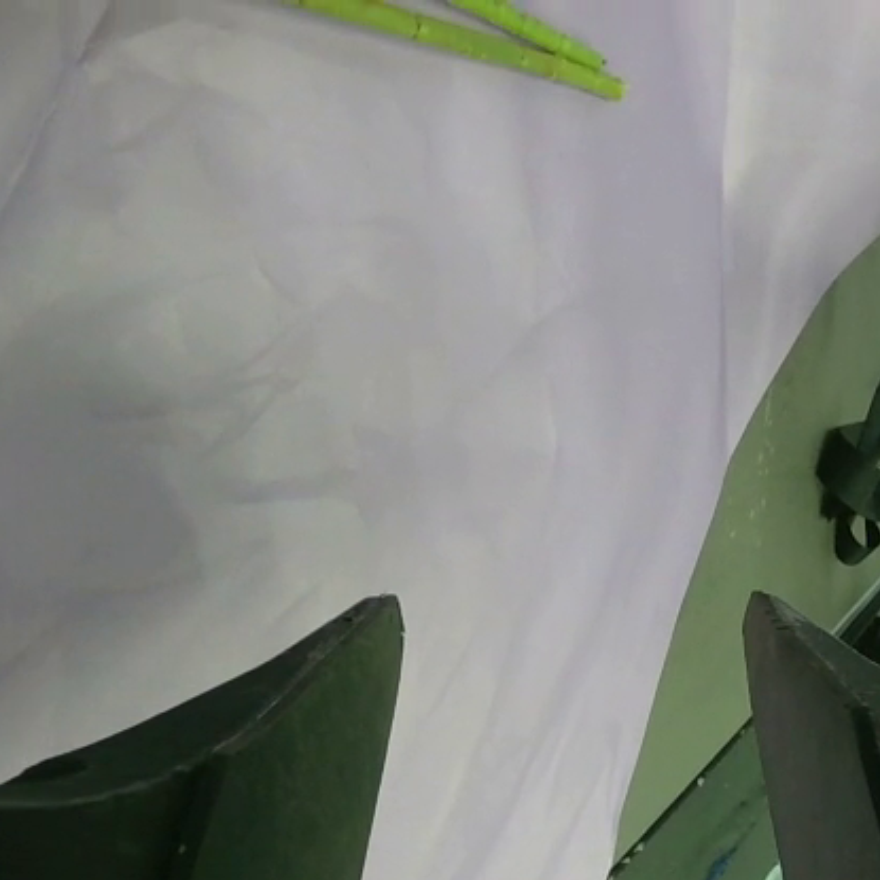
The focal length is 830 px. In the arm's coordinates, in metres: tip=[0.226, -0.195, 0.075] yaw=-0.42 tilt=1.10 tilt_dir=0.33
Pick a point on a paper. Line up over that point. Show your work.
Paper: at (287, 317)
Where the gripper would land: (339, 561)
Error right in the image: about -0.011 m
Error up in the image: about 0.053 m
Image right, in the arm's axes = (cos(yaw), sin(yaw)) = (cos(-0.42), sin(-0.42)) = (0.913, -0.408)
Image up, in the arm's axes = (-sin(yaw), cos(yaw)) = (0.408, 0.913)
Move = error right * image right + error up * image up = -0.011 * (0.913, -0.408) + 0.053 * (0.408, 0.913) = (0.012, 0.053) m
Target = tip + move = (0.226, -0.195) + (0.012, 0.053) = (0.238, -0.142) m
Length of the move = sqrt(0.012^2 + 0.053^2) = 0.054 m
Already lined up (within 0.02 m)? 0.054 >= 0.02, so no
